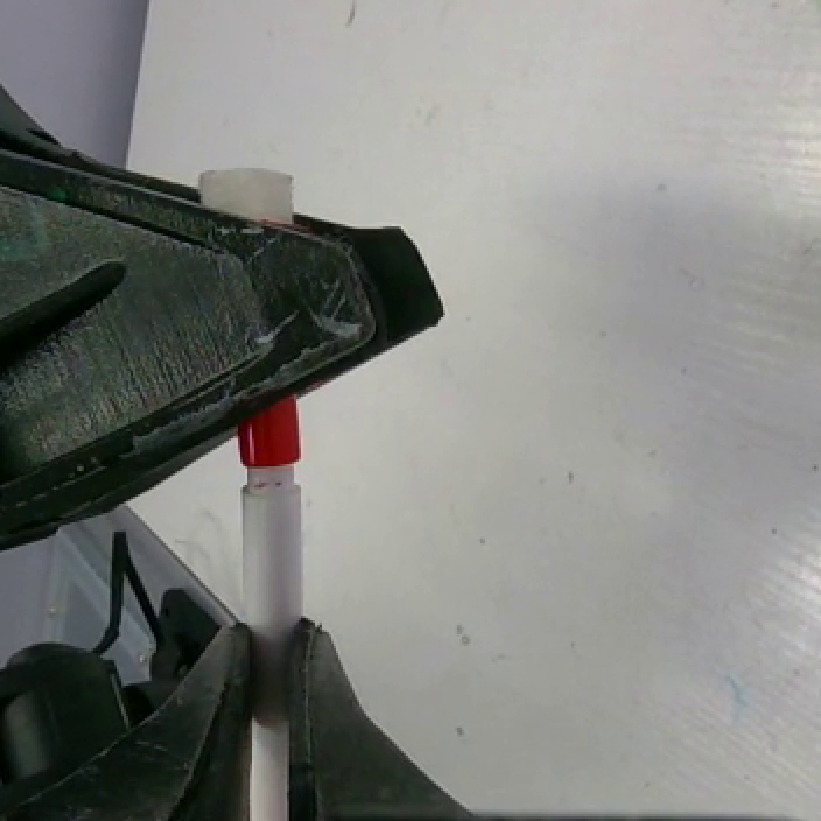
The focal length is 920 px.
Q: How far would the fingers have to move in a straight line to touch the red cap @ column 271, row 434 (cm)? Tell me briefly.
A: My estimate: 3.8 centimetres.
